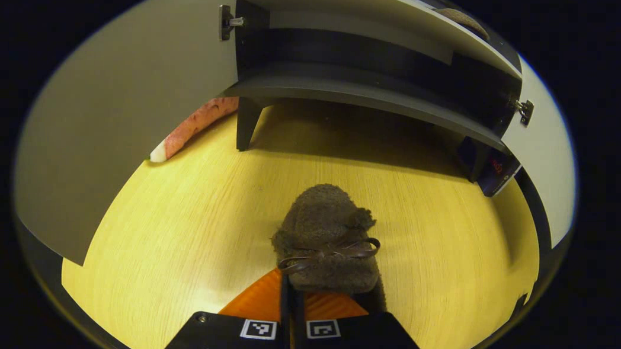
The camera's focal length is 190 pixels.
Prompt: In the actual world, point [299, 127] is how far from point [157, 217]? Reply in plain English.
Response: Roughly 32.7 centimetres.

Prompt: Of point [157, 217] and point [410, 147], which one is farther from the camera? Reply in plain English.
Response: Point [410, 147] is farther.

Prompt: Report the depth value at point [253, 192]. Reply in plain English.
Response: Looks like 25.3 centimetres.

